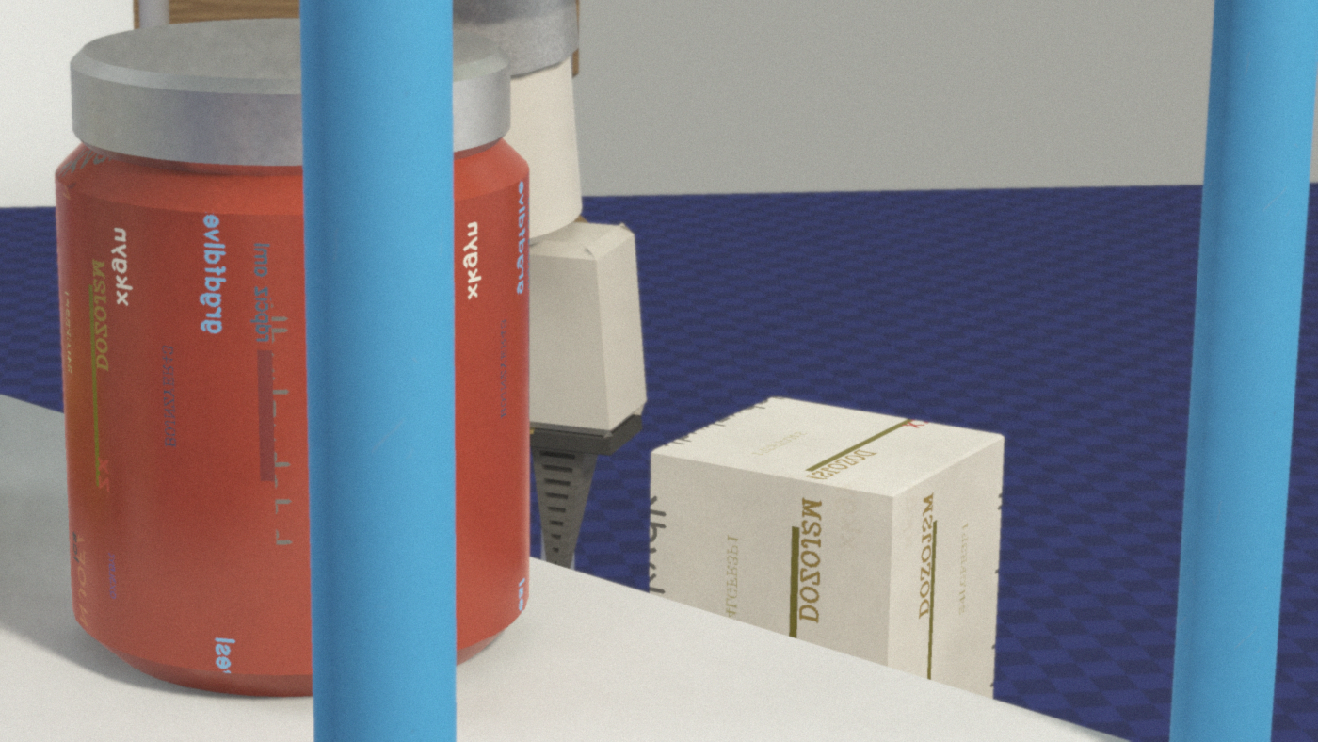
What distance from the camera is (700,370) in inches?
159.76

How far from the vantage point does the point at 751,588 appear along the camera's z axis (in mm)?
783

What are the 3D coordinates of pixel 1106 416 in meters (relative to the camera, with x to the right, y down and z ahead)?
(0.590, 0.060, 3.851)

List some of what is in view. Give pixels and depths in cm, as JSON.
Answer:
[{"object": "jar", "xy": [232, 358], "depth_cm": 45.0}]

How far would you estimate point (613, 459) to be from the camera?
142.82 inches

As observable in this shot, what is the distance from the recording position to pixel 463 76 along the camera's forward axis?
45.8cm

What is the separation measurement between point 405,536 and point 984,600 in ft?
1.753

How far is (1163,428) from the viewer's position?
149.49 inches

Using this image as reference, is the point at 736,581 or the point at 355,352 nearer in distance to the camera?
the point at 355,352

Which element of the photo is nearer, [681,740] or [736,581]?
[681,740]

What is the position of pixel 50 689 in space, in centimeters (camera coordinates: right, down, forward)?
(-9.8, 5.1, 47.2)

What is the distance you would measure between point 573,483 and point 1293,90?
520mm

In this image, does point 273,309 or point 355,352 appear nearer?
point 355,352

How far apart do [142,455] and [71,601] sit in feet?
0.211

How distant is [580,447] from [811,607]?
0.147 m

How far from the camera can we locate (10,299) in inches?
173.84

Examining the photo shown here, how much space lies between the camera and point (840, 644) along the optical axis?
0.772 meters

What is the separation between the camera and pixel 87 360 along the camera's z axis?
0.465 metres
